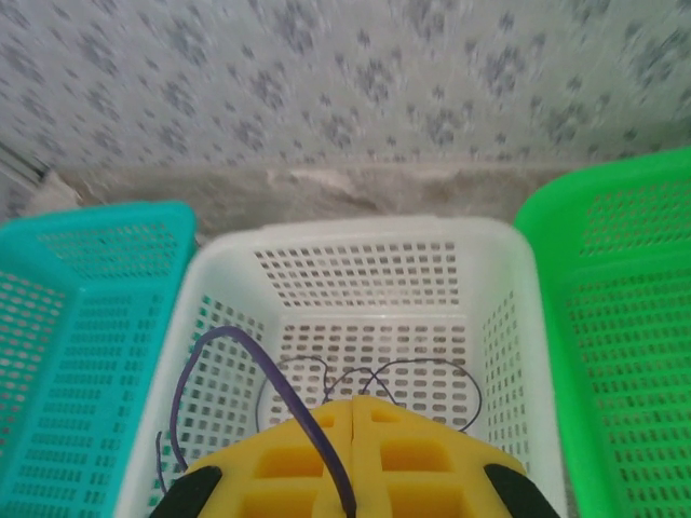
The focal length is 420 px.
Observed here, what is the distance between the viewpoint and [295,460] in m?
0.07

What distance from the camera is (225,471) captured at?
6.3cm

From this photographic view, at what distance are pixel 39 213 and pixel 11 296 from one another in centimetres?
22.4

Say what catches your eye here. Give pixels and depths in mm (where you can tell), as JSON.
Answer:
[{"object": "purple cable", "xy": [255, 353]}, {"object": "teal basket", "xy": [64, 281], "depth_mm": 494}]

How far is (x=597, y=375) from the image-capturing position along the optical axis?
0.32 m

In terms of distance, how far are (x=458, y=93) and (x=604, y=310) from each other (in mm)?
229

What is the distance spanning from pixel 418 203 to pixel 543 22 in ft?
0.62

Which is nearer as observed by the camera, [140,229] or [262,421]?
[262,421]

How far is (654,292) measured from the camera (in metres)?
0.33

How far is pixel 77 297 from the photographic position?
0.50m

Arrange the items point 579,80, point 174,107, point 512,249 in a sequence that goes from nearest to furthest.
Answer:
point 512,249, point 579,80, point 174,107

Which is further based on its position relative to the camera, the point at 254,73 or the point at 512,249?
the point at 254,73

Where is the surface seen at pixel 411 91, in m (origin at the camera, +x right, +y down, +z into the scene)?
(0.062, -0.161, 0.401)

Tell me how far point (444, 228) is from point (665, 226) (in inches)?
7.08

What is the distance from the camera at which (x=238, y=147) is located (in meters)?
0.54

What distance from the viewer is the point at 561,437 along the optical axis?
0.749ft

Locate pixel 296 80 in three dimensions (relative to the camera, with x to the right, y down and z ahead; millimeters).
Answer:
(-51, -179, 419)

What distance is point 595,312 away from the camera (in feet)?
1.11
